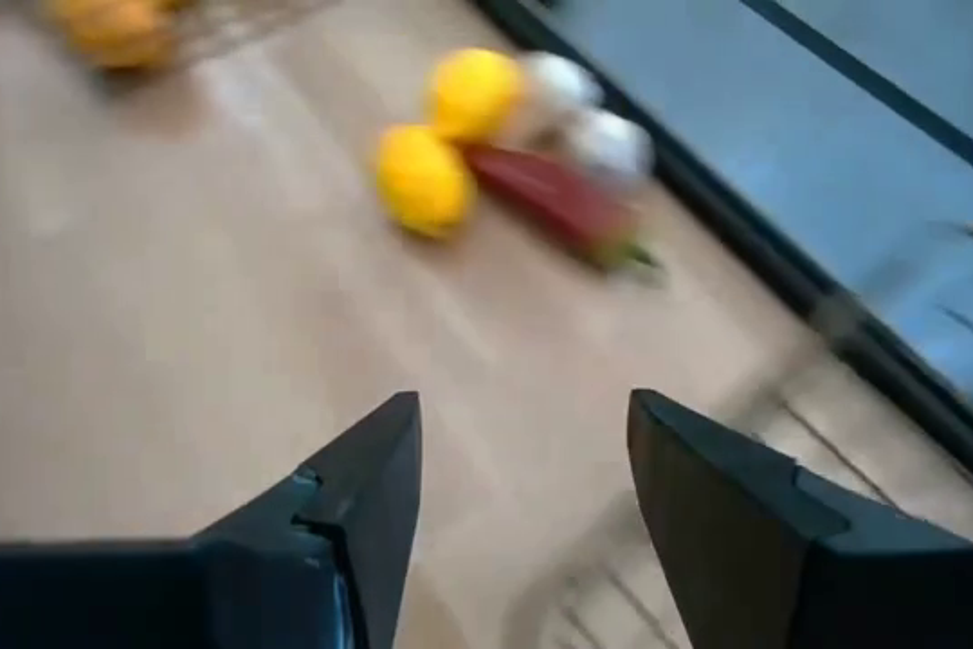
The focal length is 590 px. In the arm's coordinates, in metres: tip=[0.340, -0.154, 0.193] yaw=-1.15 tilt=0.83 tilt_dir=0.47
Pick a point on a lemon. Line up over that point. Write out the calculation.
Lemon: pixel (424, 177)
Where the gripper would land: (503, 543)
Error right in the picture: about -0.039 m
Error up in the picture: about 0.185 m
Picture right, in the arm's axes = (cos(yaw), sin(yaw)) = (cos(-1.15), sin(-1.15)) = (0.408, -0.913)
Picture up, in the arm's axes = (-sin(yaw), cos(yaw)) = (0.913, 0.408)
Move = error right * picture right + error up * picture up = -0.039 * (0.408, -0.913) + 0.185 * (0.913, 0.408) = (0.153, 0.111) m
New position = tip + move = (0.340, -0.154) + (0.153, 0.111) = (0.493, -0.043) m
Length of the move = sqrt(0.153^2 + 0.111^2) = 0.189 m
Lined up before the move (within 0.02 m)? 0.189 >= 0.02, so no
